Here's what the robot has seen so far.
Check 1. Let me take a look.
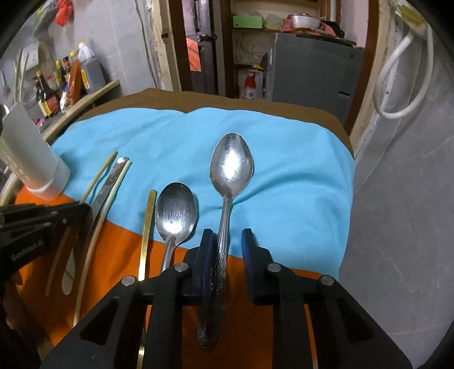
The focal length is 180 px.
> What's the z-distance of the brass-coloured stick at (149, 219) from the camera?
Around 12.7 centimeters.
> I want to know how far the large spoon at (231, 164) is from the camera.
Around 13.7 centimeters.
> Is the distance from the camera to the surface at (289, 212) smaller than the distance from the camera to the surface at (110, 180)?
Yes.
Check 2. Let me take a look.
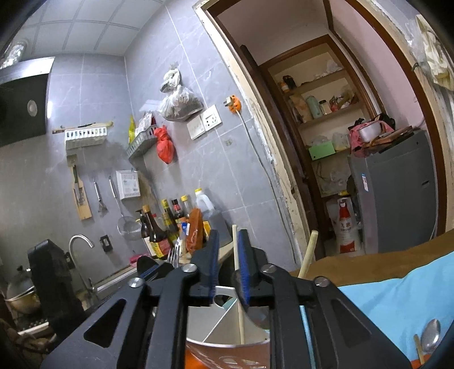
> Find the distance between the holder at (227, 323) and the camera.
Around 12.9 centimeters.
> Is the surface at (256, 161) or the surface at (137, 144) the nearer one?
The surface at (256, 161).
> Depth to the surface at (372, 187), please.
Around 64.9 centimeters.
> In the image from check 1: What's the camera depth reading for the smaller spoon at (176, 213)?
Around 12.3 centimeters.
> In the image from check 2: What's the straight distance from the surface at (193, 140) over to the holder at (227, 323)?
Around 72.2 centimeters.
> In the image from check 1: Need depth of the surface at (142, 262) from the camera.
Around 10.9 centimeters.
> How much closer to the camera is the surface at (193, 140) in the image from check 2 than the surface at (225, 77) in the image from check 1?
72.3 centimeters.
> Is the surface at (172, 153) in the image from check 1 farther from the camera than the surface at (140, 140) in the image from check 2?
No.
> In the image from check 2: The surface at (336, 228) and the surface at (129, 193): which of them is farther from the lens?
The surface at (336, 228).
